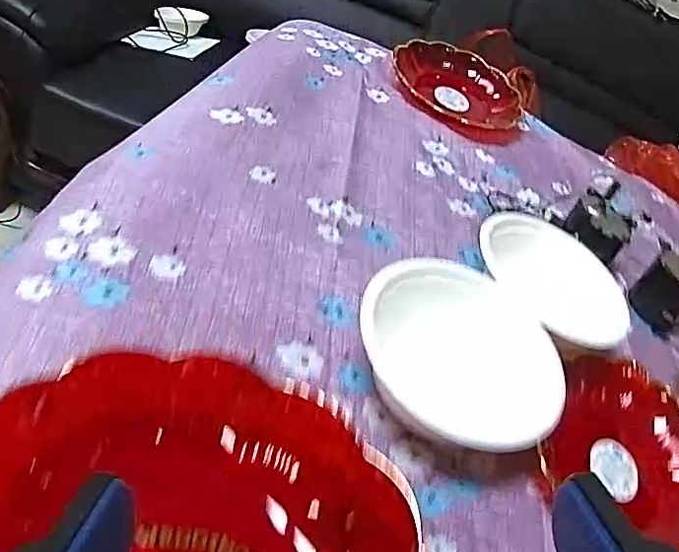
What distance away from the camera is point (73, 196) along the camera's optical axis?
37.1 cm

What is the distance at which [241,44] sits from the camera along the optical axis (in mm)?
1403

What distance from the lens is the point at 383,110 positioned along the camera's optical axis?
2.006ft

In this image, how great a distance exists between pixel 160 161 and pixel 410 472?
0.270m

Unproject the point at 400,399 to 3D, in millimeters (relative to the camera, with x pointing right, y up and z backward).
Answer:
(32, -64, -312)

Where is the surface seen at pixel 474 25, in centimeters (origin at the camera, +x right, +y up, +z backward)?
(32.8, 61.9, -137.6)

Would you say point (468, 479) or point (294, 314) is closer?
point (468, 479)

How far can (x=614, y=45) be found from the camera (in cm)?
138.4

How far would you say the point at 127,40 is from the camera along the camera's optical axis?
1266 mm

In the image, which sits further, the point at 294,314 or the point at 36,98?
the point at 36,98

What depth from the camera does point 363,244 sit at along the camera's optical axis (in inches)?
17.48

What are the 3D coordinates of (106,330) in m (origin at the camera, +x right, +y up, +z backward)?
(-0.124, -0.028, -0.306)

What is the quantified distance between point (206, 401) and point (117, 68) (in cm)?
111.8

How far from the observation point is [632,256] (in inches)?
22.77

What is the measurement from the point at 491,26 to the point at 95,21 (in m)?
0.926

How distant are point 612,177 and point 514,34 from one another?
2.828 feet

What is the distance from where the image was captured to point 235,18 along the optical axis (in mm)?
1396

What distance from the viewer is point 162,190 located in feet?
1.293

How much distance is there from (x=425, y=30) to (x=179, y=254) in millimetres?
1234

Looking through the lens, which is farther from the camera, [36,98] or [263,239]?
[36,98]

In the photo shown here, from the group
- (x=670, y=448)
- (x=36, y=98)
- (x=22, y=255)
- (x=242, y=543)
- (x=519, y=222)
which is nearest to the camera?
(x=242, y=543)

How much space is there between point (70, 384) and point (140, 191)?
7.11 inches

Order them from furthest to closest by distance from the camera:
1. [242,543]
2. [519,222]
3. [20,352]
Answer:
1. [519,222]
2. [20,352]
3. [242,543]
